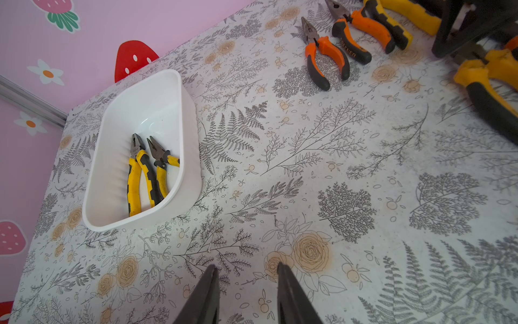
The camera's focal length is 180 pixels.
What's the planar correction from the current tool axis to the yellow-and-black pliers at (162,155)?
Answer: It's 0.149 m to the left and 0.031 m down.
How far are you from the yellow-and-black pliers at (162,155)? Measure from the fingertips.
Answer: My estimate: 0.263 m.
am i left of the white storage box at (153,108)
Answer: Nope.
